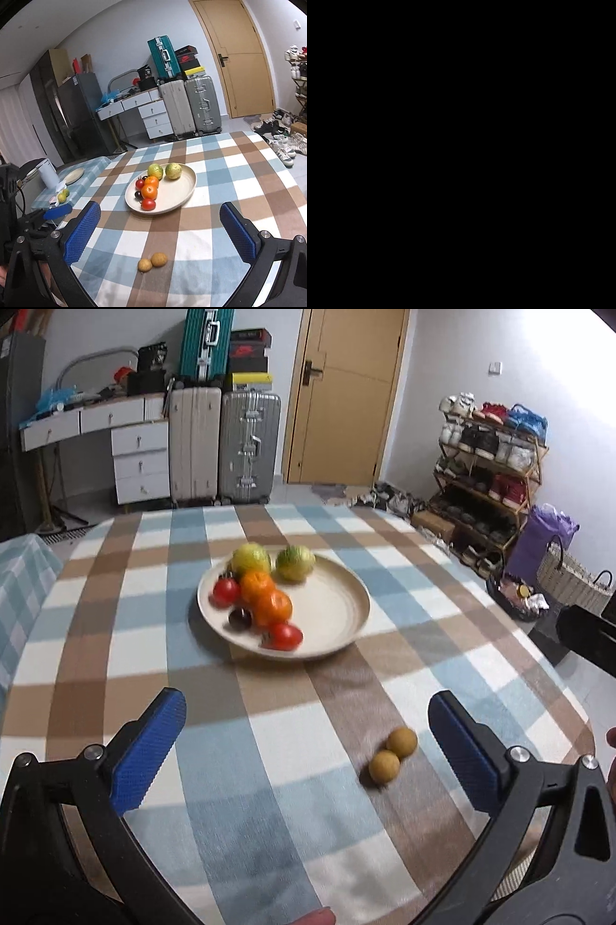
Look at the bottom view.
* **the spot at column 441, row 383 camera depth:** 61.0 in
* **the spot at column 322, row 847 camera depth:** 6.3 in
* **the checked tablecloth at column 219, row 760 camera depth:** 7.9 in
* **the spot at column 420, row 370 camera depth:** 66.4 in
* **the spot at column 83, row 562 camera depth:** 14.4 in
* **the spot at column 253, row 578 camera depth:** 12.8 in
